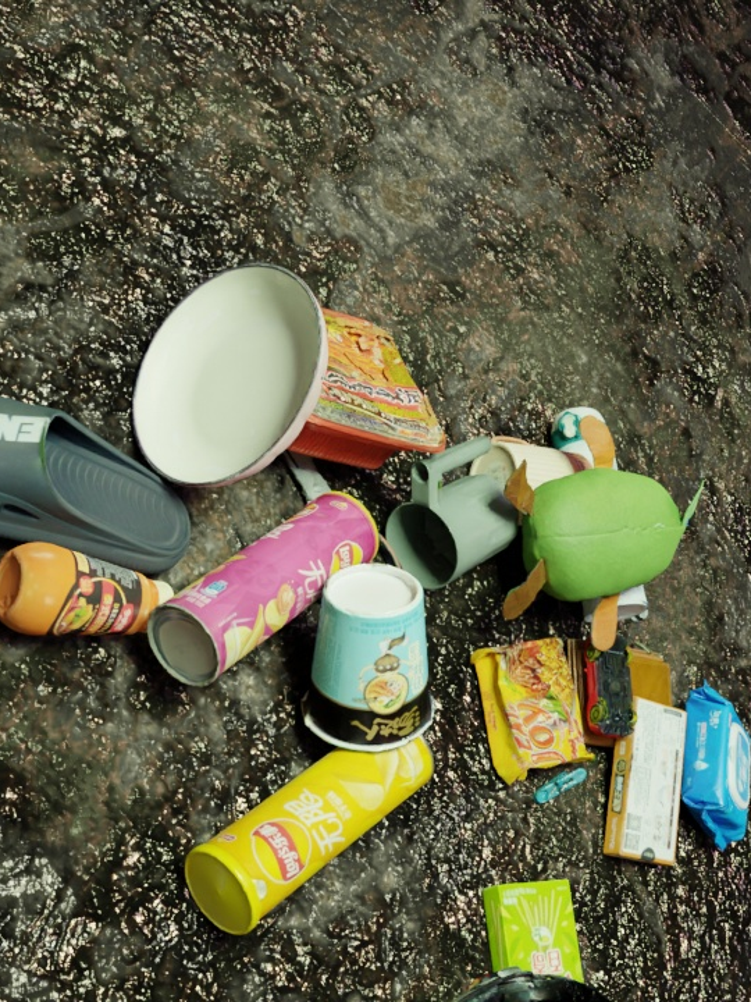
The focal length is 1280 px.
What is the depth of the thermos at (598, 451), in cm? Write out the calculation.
Edges: (576, 406), (618, 620)
Actual size across the line of sight ≈ 22.8 cm
Apparent size = √((618 - 576)² + (620 - 406)²) = 218 px
Distance from the camera = focal length · actual size / apparent size = 1280 · 22.8 / 218 = 133.9 cm
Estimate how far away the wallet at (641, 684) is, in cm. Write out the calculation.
Edges: (587, 642), (587, 744)
Actual size across the line of sight ≈ 10.3 cm
Apparent size = 744 - 642 = 102 px
Distance from the camera = focal length · actual size / apparent size = 1280 · 10.3 / 102 = 129.3 cm
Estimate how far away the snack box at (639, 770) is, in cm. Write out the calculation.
Edges: (655, 701), (638, 860)
Actual size across the line of sight ≈ 15.6 cm
Apparent size = √((655 - 638)² + (860 - 701)²) = 160 px
Distance from the camera = focal length · actual size / apparent size = 1280 · 15.6 / 160 = 124.8 cm
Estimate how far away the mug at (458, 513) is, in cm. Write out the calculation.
Edges: (385, 539), (503, 488)
Actual size across the line of sight ≈ 12.0 cm
Apparent size = √((503 - 385)² + (539 - 488)²) = 129 px
Distance from the camera = focal length · actual size / apparent size = 1280 · 12.0 / 129 = 119.1 cm
